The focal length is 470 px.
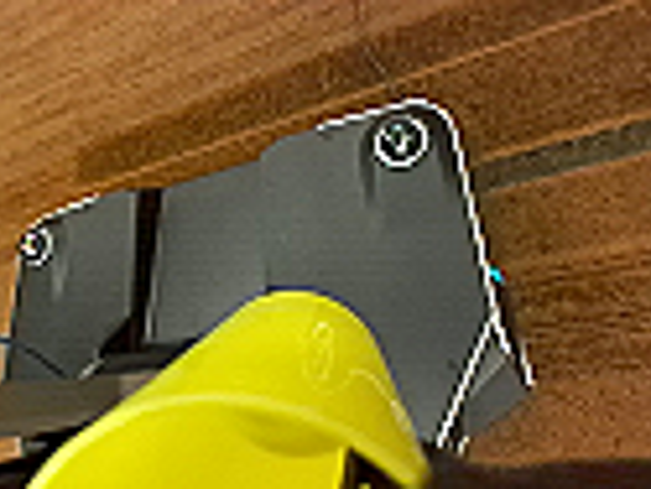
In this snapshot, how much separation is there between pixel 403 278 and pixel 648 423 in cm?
41.7

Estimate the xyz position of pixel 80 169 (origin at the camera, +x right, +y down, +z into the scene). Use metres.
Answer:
(-0.568, -0.176, 1.079)

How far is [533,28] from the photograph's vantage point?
749mm

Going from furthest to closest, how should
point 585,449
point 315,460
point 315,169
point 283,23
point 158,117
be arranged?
point 158,117
point 283,23
point 585,449
point 315,169
point 315,460

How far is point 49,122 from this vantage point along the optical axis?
1.152m

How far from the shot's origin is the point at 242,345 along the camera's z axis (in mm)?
135

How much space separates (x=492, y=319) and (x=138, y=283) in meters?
0.436

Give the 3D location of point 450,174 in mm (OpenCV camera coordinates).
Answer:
(122, -69, 462)

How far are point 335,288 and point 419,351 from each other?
4.04 inches

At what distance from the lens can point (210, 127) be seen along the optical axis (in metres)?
0.954

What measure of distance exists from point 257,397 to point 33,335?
0.688 metres

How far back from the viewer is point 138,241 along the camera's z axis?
0.621 metres

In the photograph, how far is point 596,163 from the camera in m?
0.681

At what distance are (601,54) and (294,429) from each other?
0.788m

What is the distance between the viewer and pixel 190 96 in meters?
0.992

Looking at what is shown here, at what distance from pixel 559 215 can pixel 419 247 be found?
34.1cm

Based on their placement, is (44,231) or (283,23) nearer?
(44,231)

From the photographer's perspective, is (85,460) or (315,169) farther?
(315,169)

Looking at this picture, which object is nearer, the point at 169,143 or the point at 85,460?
the point at 85,460

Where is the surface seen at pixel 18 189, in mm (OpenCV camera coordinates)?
(-762, -136, 1150)

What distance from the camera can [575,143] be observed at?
696mm

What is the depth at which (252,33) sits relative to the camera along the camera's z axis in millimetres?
958

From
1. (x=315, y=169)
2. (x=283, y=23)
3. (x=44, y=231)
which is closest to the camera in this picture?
(x=315, y=169)
